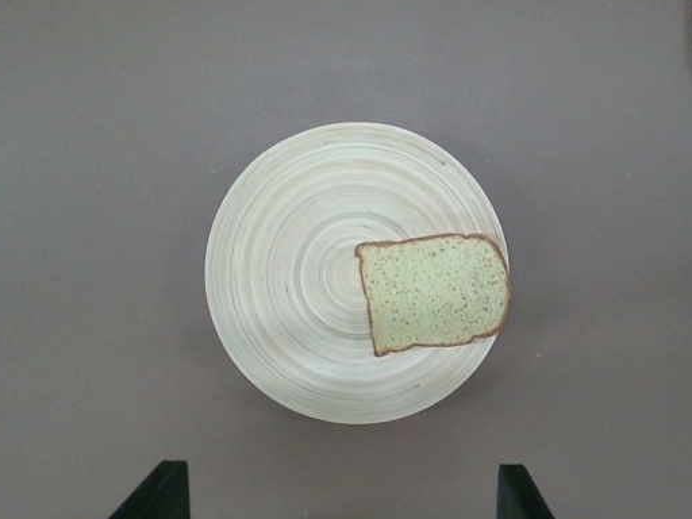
In this image, how far are the gripper's fingertips from the bread at (435, 289), in m? Number only.
0.355
Please report the left/right offset of the plate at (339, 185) from the gripper. (Unit: m) Number only. Positive means right.
-0.028
How far should the end effector advance along its axis to be level with the plate, in m? Number only.
0.364
How much up or down, in tool terms, separates the jaws' aim from the plate, in m? Number only. Use signs: + is down.
-0.120
